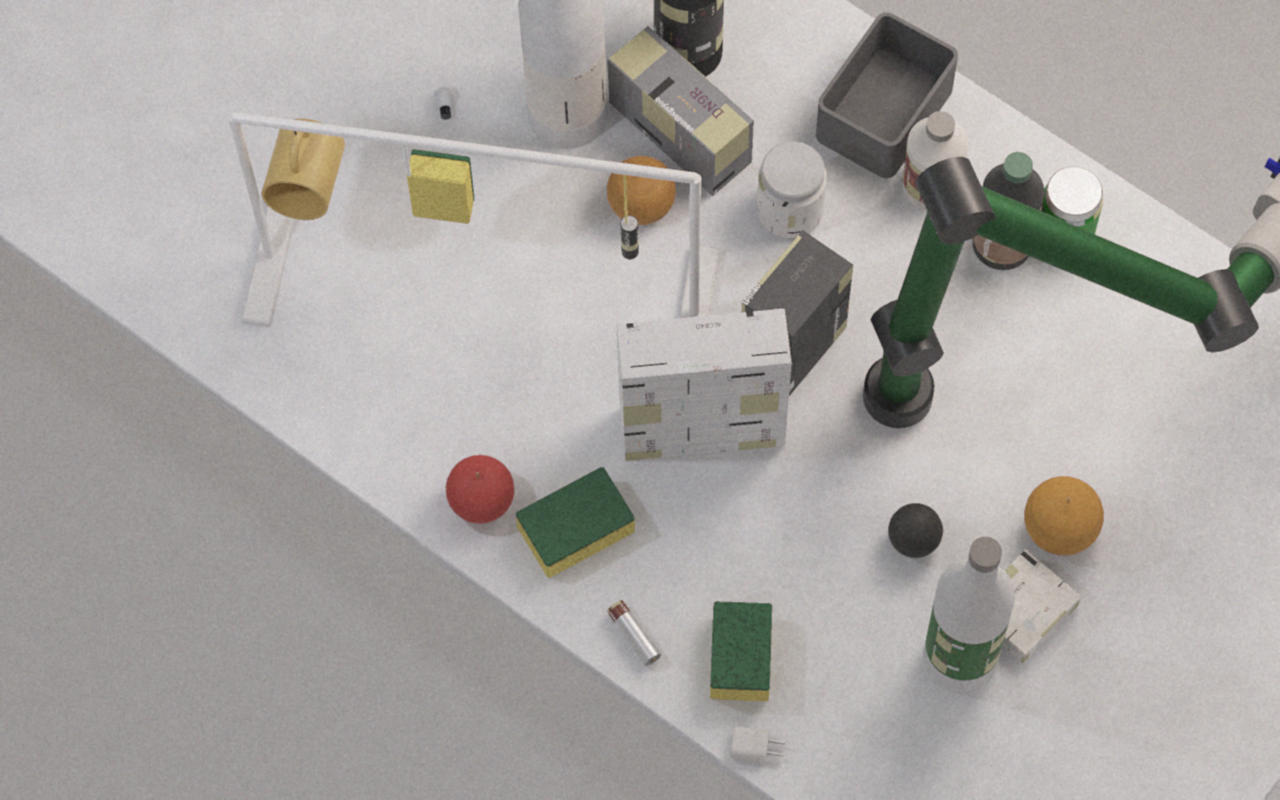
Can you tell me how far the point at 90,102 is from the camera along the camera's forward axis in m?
3.522

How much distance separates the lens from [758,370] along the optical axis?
316.3 centimetres

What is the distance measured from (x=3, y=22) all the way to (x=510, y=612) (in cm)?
90.4

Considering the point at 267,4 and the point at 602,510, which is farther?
the point at 267,4

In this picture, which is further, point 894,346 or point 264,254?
point 264,254

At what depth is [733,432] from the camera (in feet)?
10.825

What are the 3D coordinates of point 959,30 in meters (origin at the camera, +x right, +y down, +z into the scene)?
(0.455, -0.526, 4.548)

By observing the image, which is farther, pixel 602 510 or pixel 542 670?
pixel 542 670

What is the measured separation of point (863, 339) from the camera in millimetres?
3395

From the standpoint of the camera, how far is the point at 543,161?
3126 mm

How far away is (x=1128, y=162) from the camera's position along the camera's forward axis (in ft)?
14.629

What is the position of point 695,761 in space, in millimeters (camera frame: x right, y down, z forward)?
(71, 466, 4116)

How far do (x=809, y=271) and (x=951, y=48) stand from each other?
355 millimetres

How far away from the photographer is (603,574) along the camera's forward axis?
10.798ft

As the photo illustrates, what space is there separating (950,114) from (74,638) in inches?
56.23

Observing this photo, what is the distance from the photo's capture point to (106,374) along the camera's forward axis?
4347mm

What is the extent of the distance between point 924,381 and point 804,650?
1.031 ft
